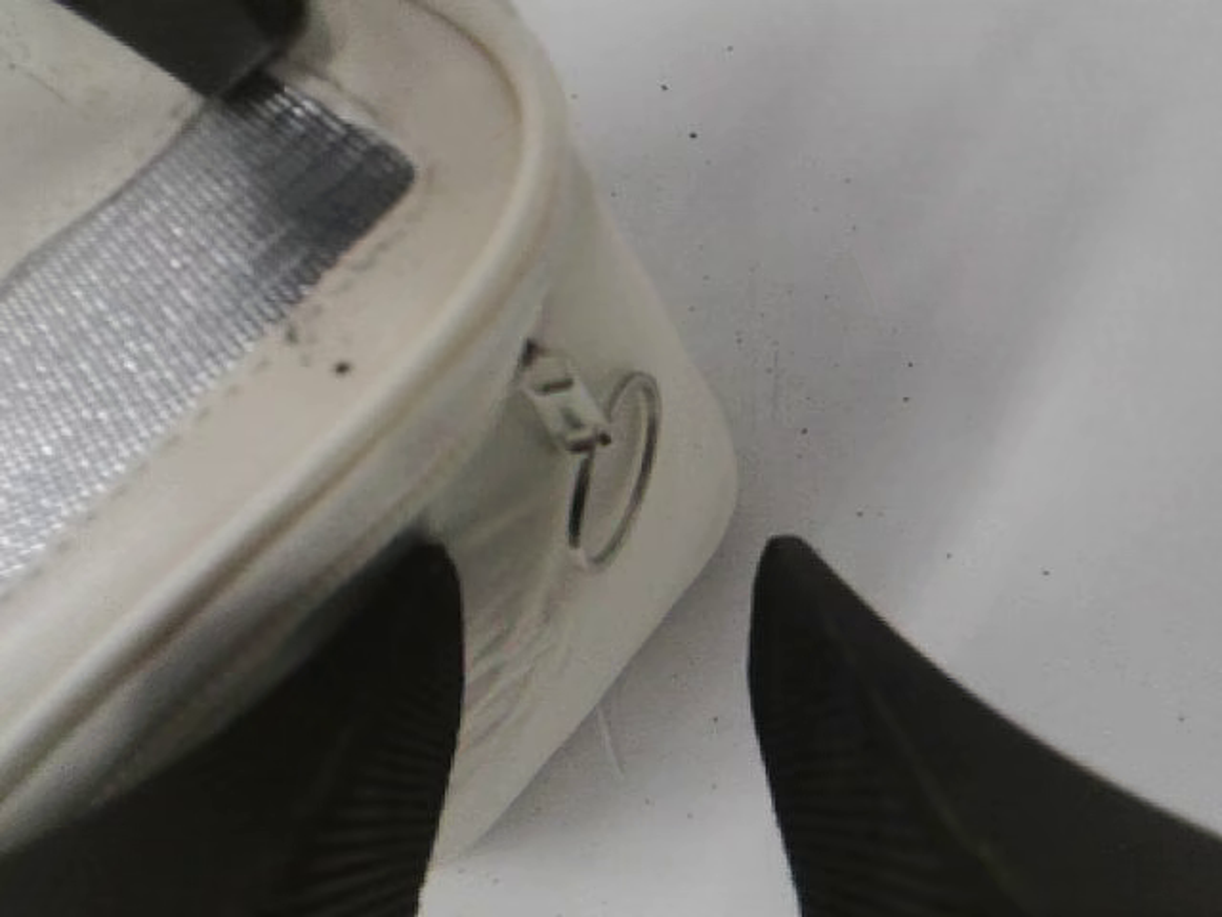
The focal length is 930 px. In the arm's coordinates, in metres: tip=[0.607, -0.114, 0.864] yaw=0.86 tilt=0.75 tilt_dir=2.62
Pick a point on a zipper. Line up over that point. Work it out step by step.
Zipper: at (571, 411)
Going straight down, the gripper lands at: (669, 659)
Gap right in the image: about -0.002 m
Gap up in the image: about 0.024 m
Image right, in the arm's axes = (cos(yaw), sin(yaw)) = (cos(0.86), sin(0.86)) = (0.652, 0.758)
Image up, in the arm's axes = (-sin(yaw), cos(yaw)) = (-0.758, 0.652)
Move = gap right * image right + gap up * image up = -0.002 * (0.652, 0.758) + 0.024 * (-0.758, 0.652) = (-0.019, 0.014) m
Goal = tip + move = (0.607, -0.114) + (-0.019, 0.014) = (0.588, -0.100) m
Length of the move = sqrt((-0.019)^2 + 0.014^2) = 0.024 m
Lined up already (within 0.02 m)? 0.024 >= 0.02, so no
